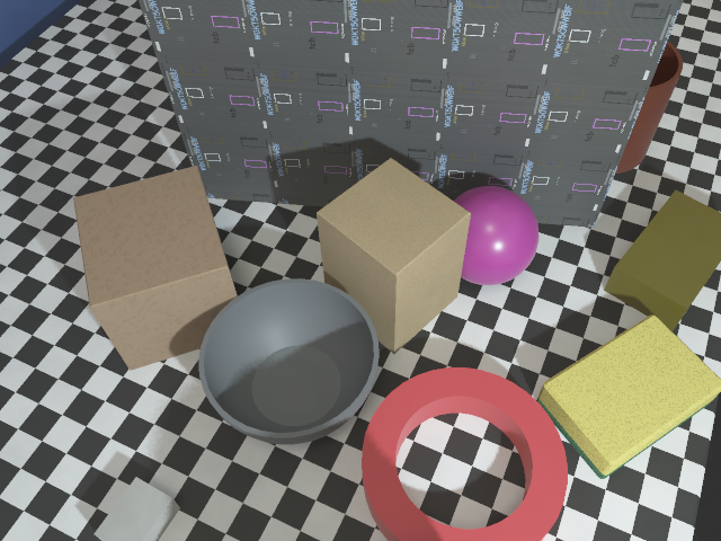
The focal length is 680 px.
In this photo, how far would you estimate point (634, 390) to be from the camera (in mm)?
399

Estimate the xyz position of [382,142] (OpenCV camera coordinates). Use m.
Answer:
(0.015, -0.086, 0.461)

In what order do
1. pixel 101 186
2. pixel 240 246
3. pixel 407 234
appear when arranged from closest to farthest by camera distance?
pixel 407 234 → pixel 240 246 → pixel 101 186

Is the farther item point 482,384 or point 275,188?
point 275,188

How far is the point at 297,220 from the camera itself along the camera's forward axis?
20.32 inches

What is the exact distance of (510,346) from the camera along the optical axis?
0.448 meters

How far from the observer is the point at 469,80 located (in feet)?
1.348

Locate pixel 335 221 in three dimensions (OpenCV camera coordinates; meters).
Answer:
(-0.015, -0.028, 0.397)

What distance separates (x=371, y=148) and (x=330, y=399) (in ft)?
0.559

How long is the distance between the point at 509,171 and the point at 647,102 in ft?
0.366

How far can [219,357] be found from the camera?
0.417 meters

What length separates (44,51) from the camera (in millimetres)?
644

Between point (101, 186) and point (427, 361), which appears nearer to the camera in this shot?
point (427, 361)

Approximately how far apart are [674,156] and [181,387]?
0.416 metres

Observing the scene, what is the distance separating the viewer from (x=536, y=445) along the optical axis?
384 millimetres

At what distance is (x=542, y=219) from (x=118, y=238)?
29.4 cm

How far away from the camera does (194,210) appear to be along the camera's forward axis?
1.388 ft
